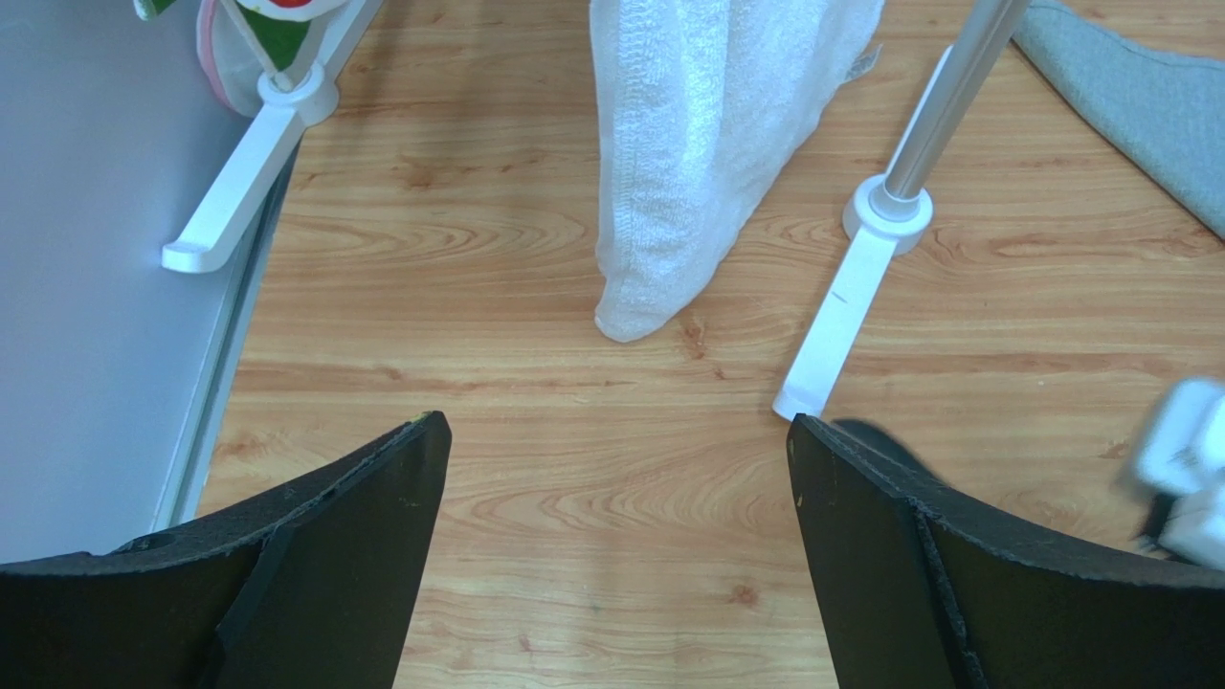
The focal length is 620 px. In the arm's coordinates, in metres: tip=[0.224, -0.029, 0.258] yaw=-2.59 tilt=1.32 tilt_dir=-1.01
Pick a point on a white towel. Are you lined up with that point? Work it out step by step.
White towel: at (700, 144)
Spot straight below the gripper: (632, 562)
Gap right in the picture: about 0.032 m
Gap up in the picture: about 0.151 m
Picture right, in the arm's axes = (cos(yaw), sin(yaw)) = (cos(-2.59), sin(-2.59)) = (-0.852, -0.524)
Picture up, in the arm's axes = (-sin(yaw), cos(yaw)) = (0.524, -0.852)
Move = gap right * picture right + gap up * picture up = 0.032 * (-0.852, -0.524) + 0.151 * (0.524, -0.852) = (0.052, -0.145) m
New position = tip + move = (0.224, -0.029) + (0.052, -0.145) = (0.276, -0.174) m
Distance to move = sqrt(0.052^2 + (-0.145)^2) = 0.154 m
Lined up (within 0.02 m)? 0.154 >= 0.02, so no
